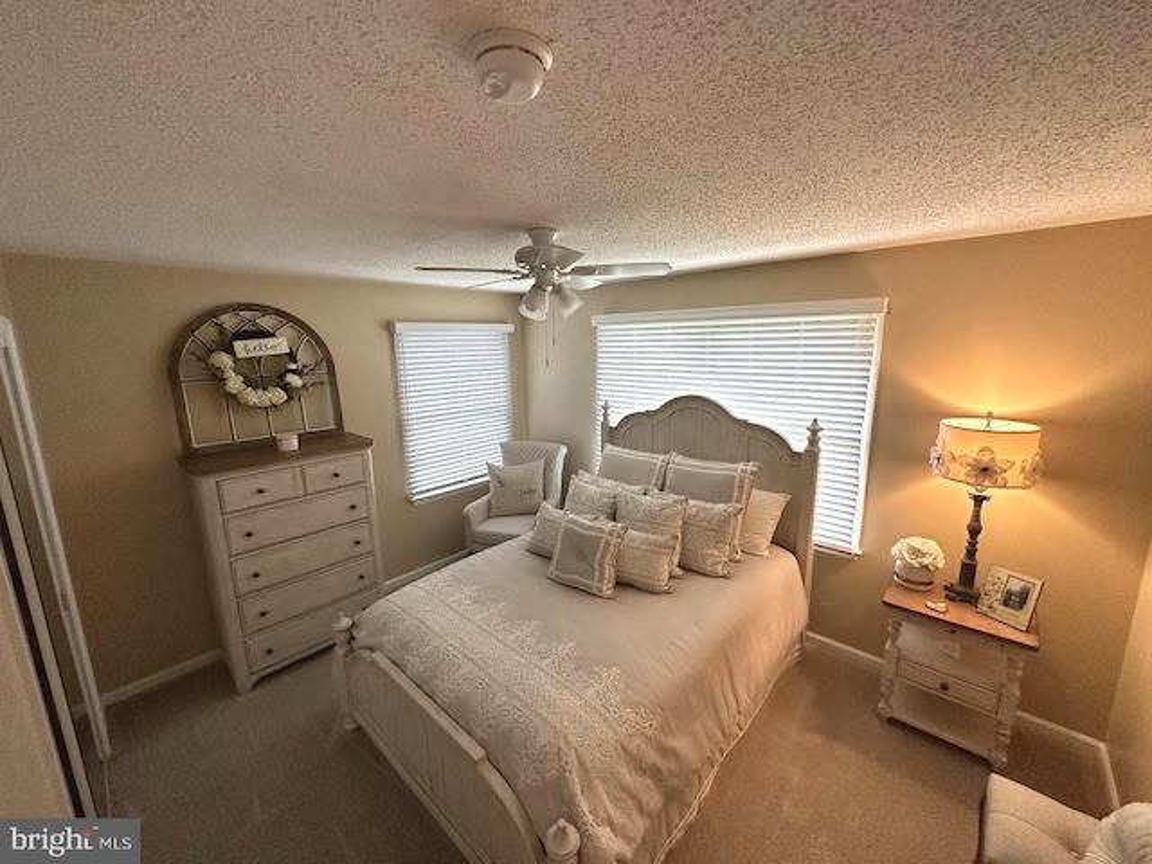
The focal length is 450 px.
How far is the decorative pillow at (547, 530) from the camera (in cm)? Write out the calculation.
Edge pixels: (554, 506), (536, 556)
True span ≈ 29.8 cm
Apparent span = √((554 − 536)² + (556 − 506)²) = 53 px
Distance from the camera = focal length × true span / apparent span = 450 × 29.8 / 53 = 253.0 cm
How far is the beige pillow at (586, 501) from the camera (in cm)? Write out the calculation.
Edge pixels: (566, 494), (615, 507)
True span ≈ 30.2 cm
Apparent span = √((615 − 566)² + (507 − 494)²) = 51 px
Distance from the camera = focal length × true span / apparent span = 450 × 30.2 / 51 = 266.5 cm
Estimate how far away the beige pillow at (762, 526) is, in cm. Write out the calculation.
Edge pixels: (772, 491), (749, 555)
True span ≈ 38.7 cm
Apparent span = √((772 − 749)² + (555 − 491)²) = 68 px
Distance from the camera = focal length × true span / apparent span = 450 × 38.7 / 68 = 256.1 cm
